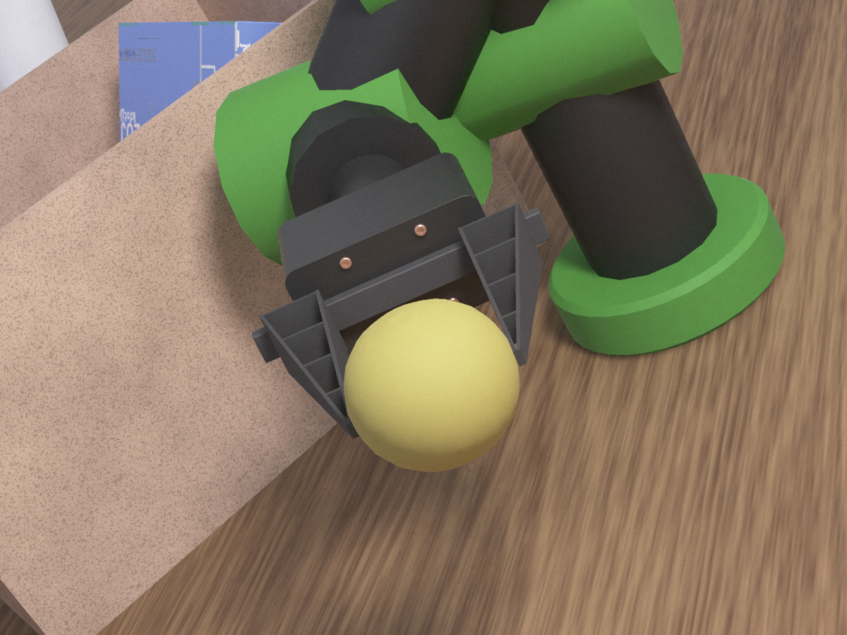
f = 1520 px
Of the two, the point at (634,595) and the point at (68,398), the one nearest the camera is the point at (634,595).
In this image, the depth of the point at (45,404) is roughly 83 centimeters.
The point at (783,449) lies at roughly 71 centimeters from the camera.
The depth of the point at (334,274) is 63 centimeters.
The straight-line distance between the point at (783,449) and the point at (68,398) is 38 centimeters.
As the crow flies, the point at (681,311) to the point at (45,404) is 35 centimeters.
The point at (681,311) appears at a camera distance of 81 centimeters.
